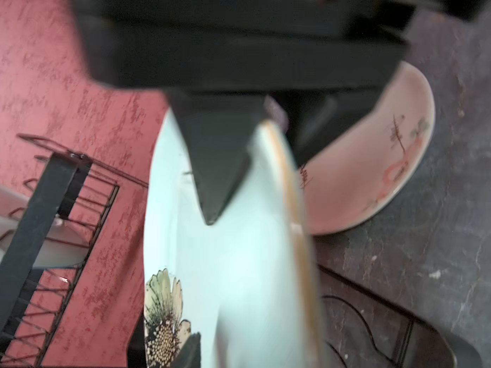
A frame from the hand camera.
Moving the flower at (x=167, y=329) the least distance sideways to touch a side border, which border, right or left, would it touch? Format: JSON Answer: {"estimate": "left"}
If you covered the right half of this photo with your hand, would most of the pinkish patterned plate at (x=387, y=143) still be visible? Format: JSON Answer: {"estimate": "no"}
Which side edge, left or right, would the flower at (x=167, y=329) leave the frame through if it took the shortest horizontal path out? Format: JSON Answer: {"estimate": "left"}
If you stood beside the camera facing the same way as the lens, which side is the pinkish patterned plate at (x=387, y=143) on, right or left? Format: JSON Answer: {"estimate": "right"}
